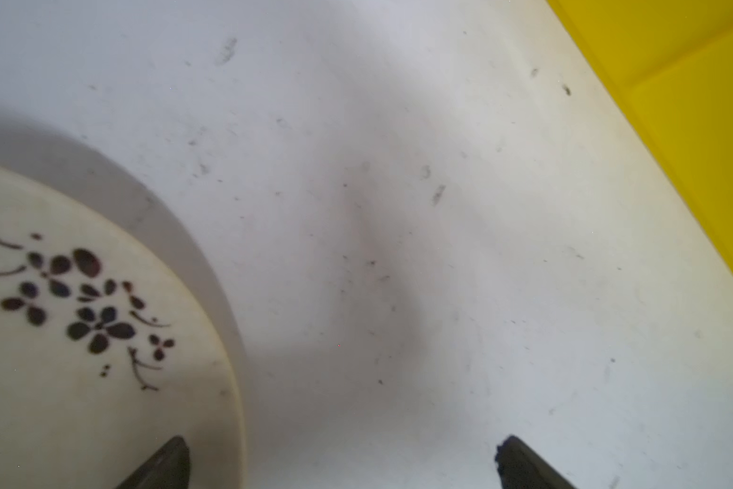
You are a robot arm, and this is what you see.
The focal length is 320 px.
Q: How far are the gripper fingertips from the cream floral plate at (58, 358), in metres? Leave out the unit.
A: 0.081
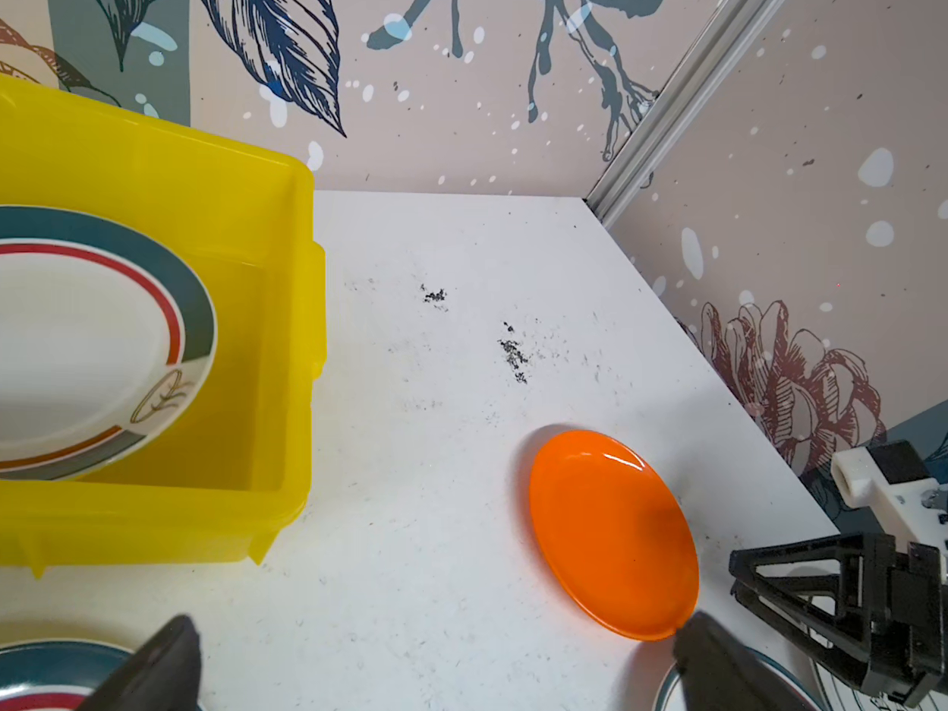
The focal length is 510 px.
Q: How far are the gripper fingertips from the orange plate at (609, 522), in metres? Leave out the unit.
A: 0.356
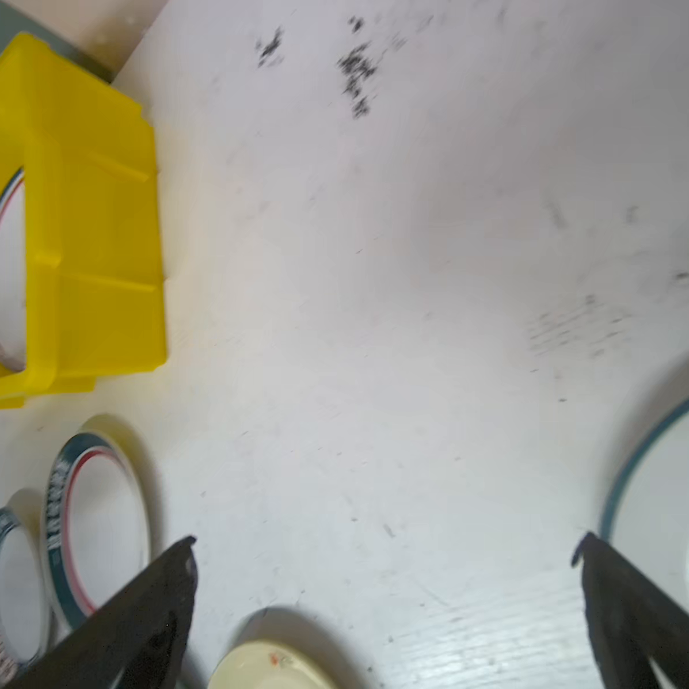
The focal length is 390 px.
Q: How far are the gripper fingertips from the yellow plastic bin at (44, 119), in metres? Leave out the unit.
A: 0.361
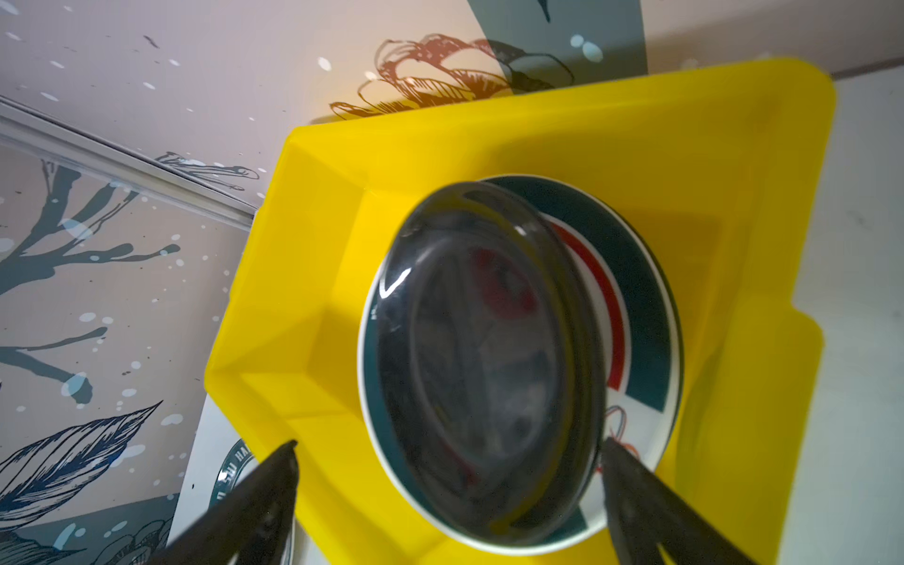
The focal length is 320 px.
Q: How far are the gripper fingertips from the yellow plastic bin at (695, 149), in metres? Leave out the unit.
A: 0.152
